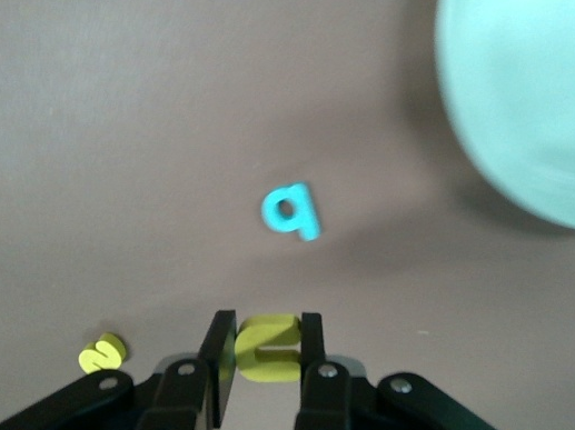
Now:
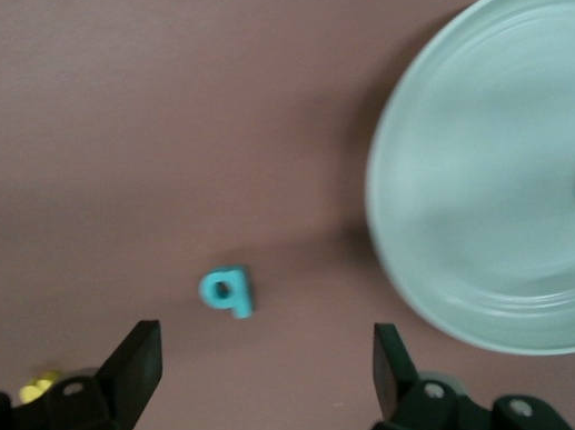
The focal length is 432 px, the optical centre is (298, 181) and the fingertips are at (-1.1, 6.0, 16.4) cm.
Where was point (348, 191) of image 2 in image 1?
[409, 71]
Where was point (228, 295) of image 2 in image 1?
[293, 214]
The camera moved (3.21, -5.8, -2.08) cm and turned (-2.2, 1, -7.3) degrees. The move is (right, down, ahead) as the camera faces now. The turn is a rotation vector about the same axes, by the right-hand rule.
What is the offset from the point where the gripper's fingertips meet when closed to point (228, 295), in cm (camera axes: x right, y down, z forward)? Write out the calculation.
In image 1: (293, 214)
Lens distortion: small
Without the rotation = (293, 214) rotated by (2.2, -1, 7.3) degrees = (282, 196)
Parallax in y = 196 - 295 = -99 px
Pixels from centre = 196 - 181 = 15 px
Depth = (focal length × move down - pixels from centre × move ahead) / parallax = (432 × (-5.8) - 15 × (-2.08)) / (-99) = (-2505.6 - (-31.2)) / (-99) = -2474.4 / (-99) = 25.0 cm
Right of the camera = (x - centre x) × depth / focal length = (228 - 298) × 25.0 / 432 = -4.1 cm
Down from the camera = (y - centre y) × depth / focal length = (295 - 181) × 25.0 / 432 = 6.6 cm
From the fingertips = (right, down, depth) - fingertips = (-4.1, 6.6, 25.0) - (-1.1, 6.0, 16.4) = (-3.0, 0.6, 8.6) cm
Between the fingers? no
